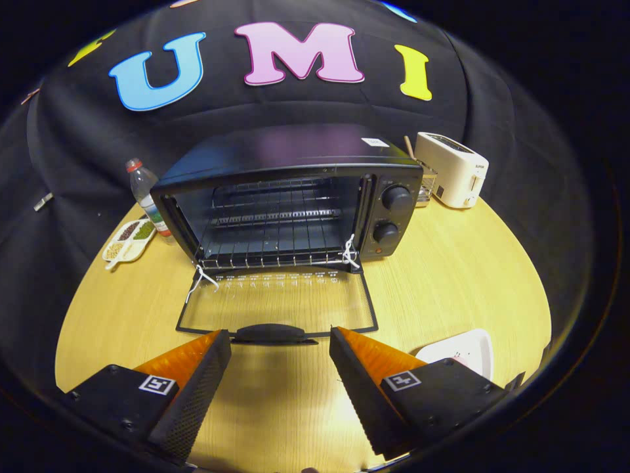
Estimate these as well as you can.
Query: Find the distance between the spot at pixel (383, 155) and the plastic bottle at (144, 194). Roughly is fine. Reply in plain English.
Result: The estimated distance from the plastic bottle at (144, 194) to the spot at pixel (383, 155) is 38 cm.
Query: Which sits closer to the camera, the door handle at (273, 333) or the white toaster at (453, 171), in this frame? Reply in plain English.
Result: The nearer to the camera, of the door handle at (273, 333) and the white toaster at (453, 171), is the door handle.
Query: Depth to the spot at pixel (420, 198), please. Roughly is fine. Reply in plain English.
Result: From the lens, the spot at pixel (420, 198) is about 47 cm away.
